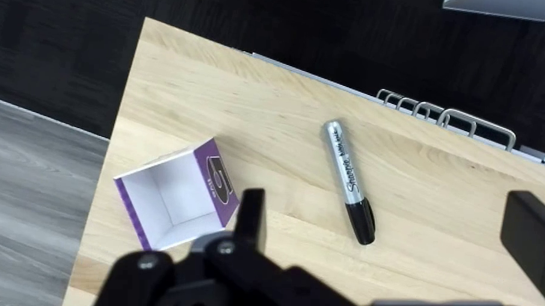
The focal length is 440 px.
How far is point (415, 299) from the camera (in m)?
0.507
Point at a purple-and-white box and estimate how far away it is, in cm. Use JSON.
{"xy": [180, 192], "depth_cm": 48.6}
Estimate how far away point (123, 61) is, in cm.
134.7
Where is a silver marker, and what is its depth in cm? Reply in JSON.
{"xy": [348, 177], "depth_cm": 46.0}
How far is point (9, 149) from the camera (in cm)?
142.5
